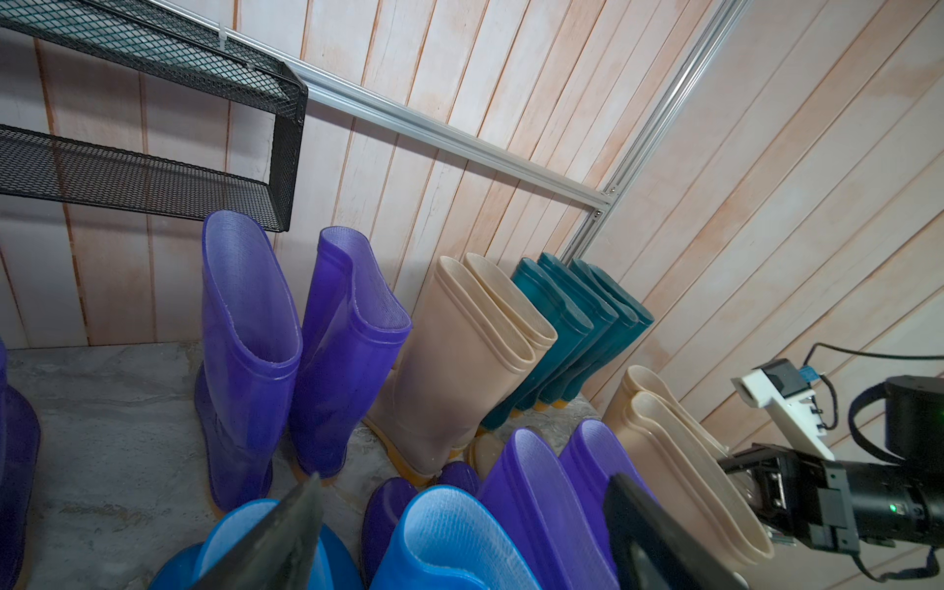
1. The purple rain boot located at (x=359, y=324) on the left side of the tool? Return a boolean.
True
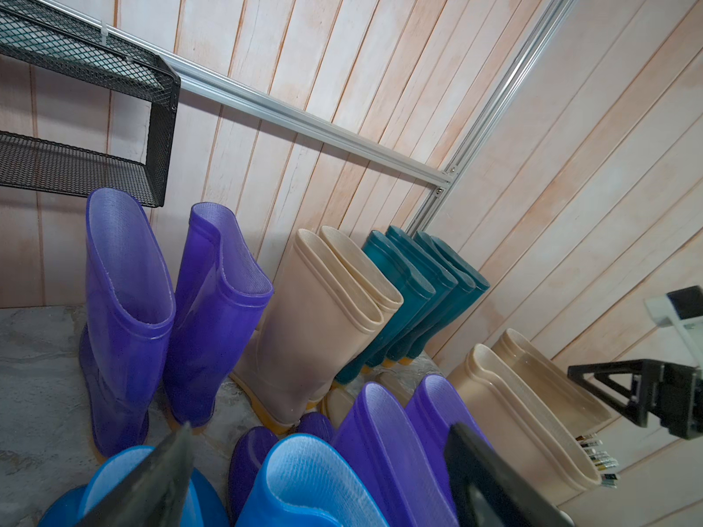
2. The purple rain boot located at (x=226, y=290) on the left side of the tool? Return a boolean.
True
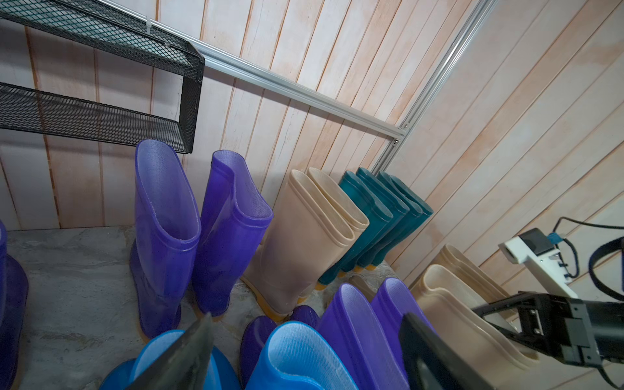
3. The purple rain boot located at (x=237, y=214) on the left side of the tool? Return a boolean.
True
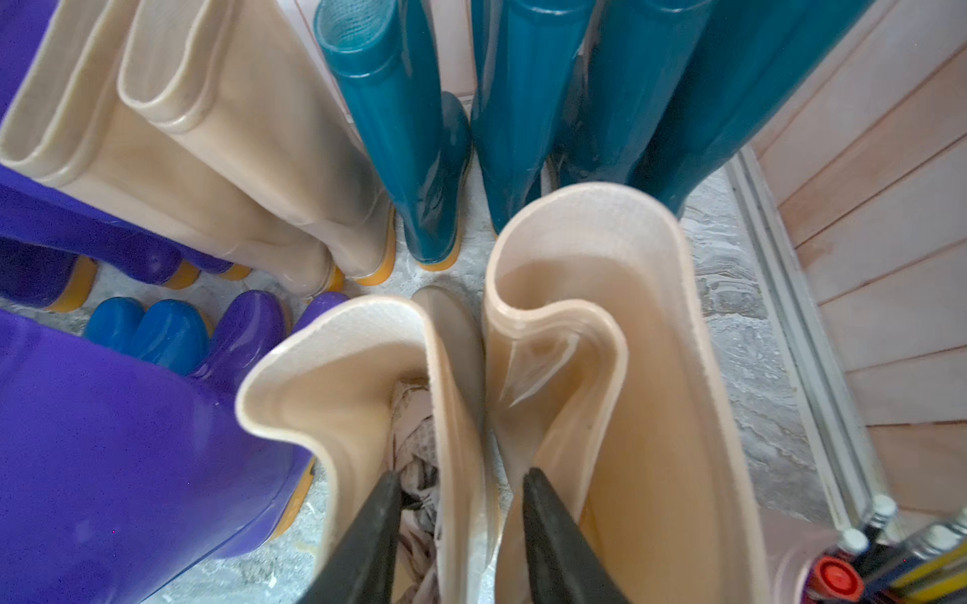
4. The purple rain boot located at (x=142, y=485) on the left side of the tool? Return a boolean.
True
